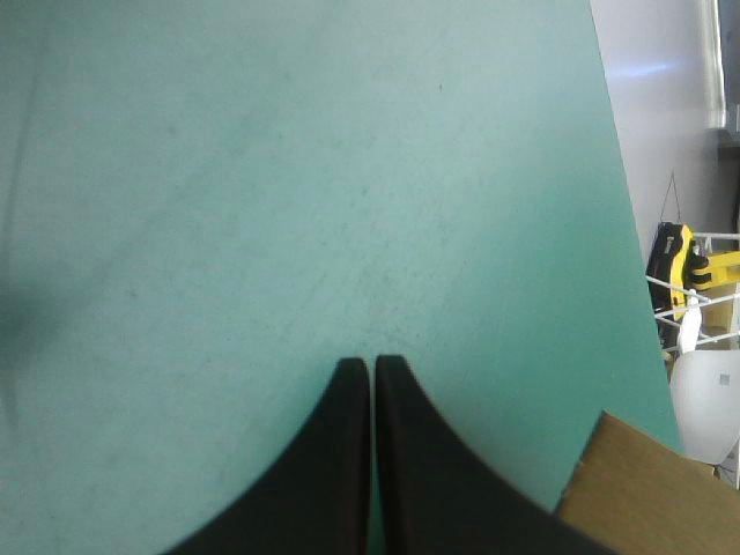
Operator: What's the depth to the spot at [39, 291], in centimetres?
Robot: Depth: 14.6 centimetres.
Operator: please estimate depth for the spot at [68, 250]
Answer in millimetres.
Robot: The spot at [68, 250] sits about 151 millimetres away.
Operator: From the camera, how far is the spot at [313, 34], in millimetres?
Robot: Maybe 221 millimetres.
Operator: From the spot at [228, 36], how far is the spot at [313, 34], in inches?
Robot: The distance is about 1.7 inches.
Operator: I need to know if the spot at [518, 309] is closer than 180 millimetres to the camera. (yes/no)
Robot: no
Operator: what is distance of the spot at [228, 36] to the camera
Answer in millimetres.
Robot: Approximately 189 millimetres.
